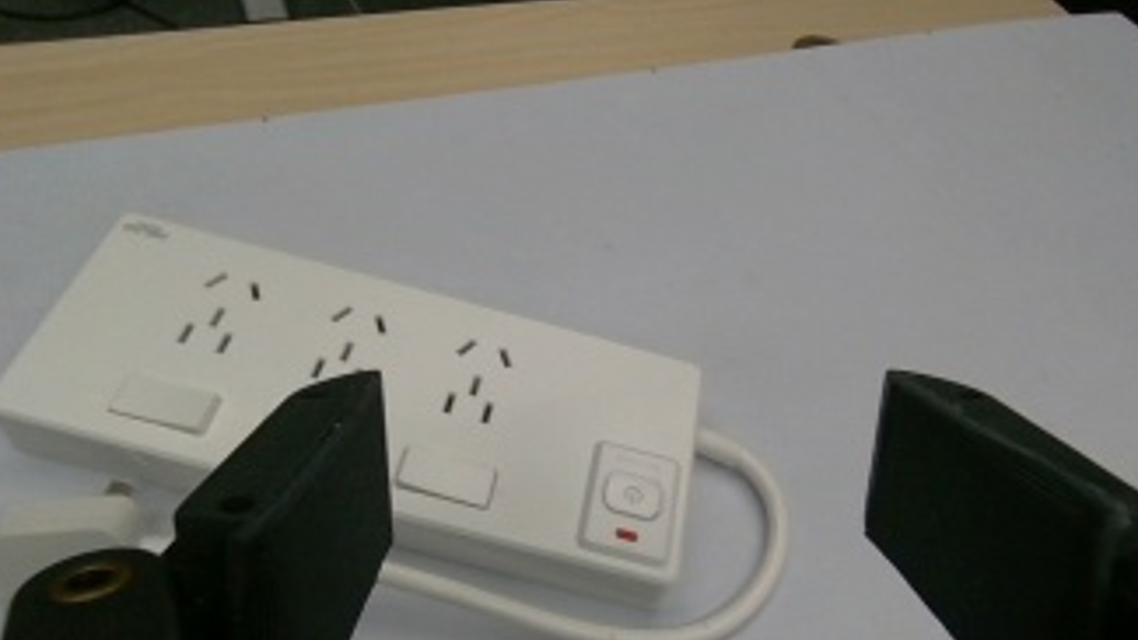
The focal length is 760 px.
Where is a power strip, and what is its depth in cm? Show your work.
Location: (540, 424)
Opposite edges: (43, 322), (685, 495)
Size in pixels = √((685 - 43)² + (495 - 322)²) = 665 px
Actual size ≈ 20.9 cm
Distance = focal length · actual size / size in pixels = 760 · 20.9 / 665 = 23.9 cm
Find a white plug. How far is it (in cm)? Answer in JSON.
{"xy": [47, 529], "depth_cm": 19.2}
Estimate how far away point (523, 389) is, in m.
0.25
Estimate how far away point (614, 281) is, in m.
0.32
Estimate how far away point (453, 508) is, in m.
0.23
